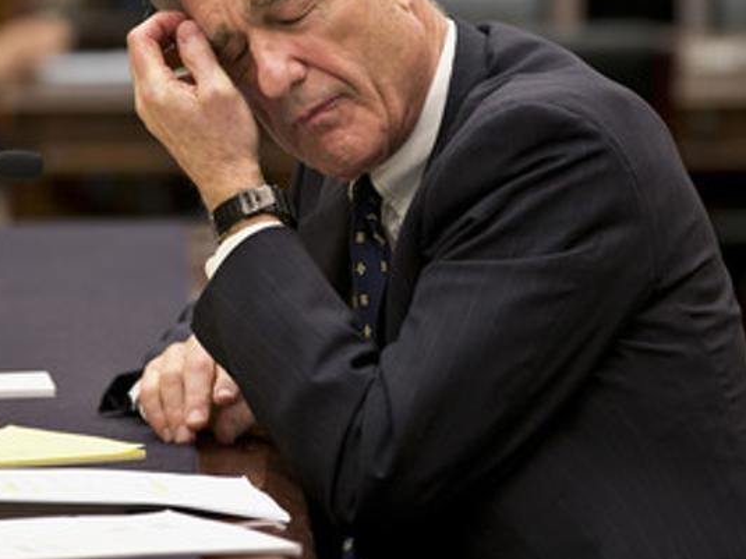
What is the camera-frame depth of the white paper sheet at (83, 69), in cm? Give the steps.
Edge pixels: (35, 73), (129, 70)
Real size across the view ≈ 17.7 cm
Size in the image = √((129 - 35)² + (73 - 70)²) = 94 px
Focal length ≈ 5470 px
Depth = focal length · real size / size in the image = 5470 · 17.7 / 94 = 1030.0 cm
